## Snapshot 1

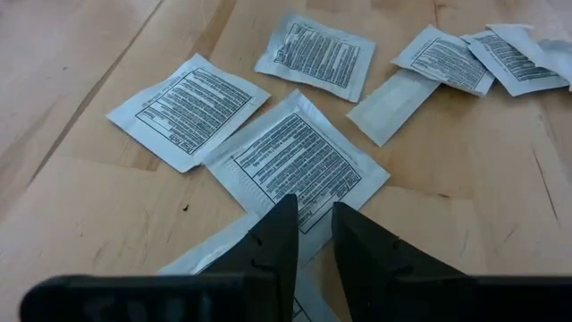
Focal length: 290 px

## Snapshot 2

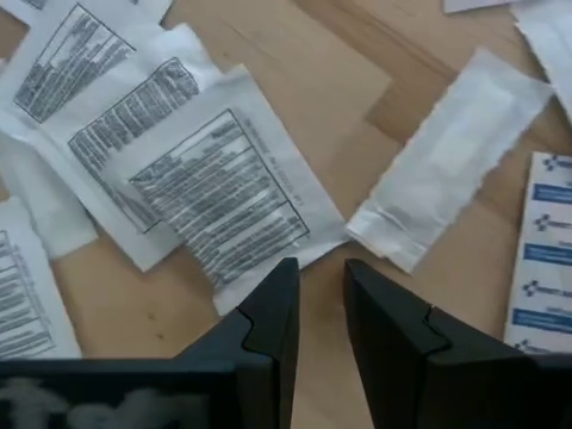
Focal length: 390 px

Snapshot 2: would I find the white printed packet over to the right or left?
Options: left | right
right
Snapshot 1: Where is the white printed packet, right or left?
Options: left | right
left
